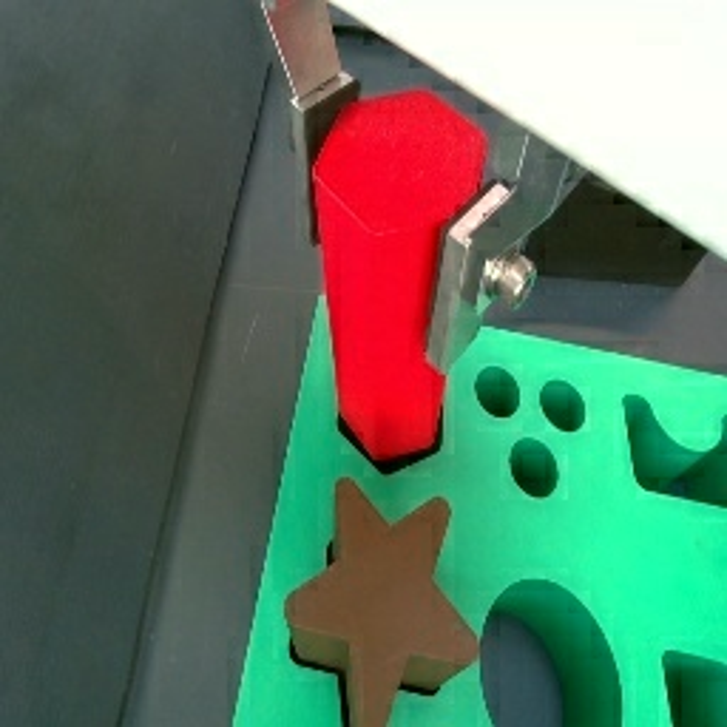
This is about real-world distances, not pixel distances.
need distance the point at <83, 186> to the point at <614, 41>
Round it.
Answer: 25 centimeters
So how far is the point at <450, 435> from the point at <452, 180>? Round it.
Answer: 10 centimeters
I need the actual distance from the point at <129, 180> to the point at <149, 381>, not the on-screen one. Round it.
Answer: 9 centimeters
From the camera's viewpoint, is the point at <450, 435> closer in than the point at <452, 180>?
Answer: nope
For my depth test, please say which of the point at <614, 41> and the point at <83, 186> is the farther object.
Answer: the point at <83, 186>
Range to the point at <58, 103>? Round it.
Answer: 23 centimeters
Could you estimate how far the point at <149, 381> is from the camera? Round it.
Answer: 23 centimeters
